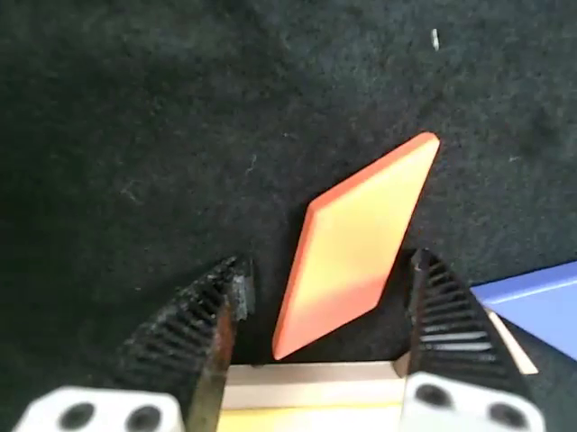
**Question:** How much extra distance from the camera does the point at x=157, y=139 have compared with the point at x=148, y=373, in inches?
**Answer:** Approximately 1.0 inches.

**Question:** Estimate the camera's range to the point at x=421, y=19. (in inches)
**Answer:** Somewhere near 4.3 inches.

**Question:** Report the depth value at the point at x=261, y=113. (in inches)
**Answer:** Roughly 4.3 inches from the viewpoint.

